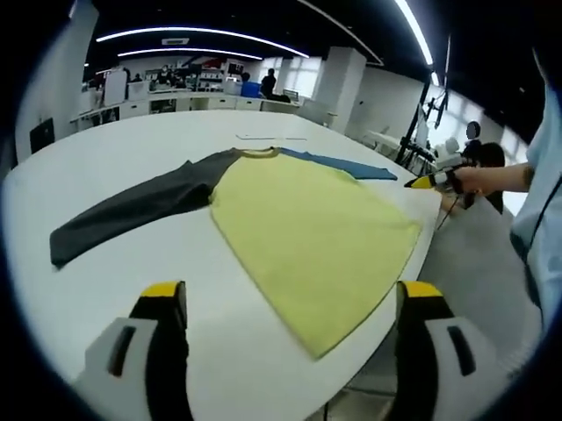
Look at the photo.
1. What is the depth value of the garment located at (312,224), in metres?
0.28 m
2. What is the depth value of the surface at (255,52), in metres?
4.72 m
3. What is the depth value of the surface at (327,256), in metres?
0.23 m
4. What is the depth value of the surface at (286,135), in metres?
0.69 m
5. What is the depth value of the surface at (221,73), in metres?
4.76 m
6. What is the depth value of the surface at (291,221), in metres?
0.27 m
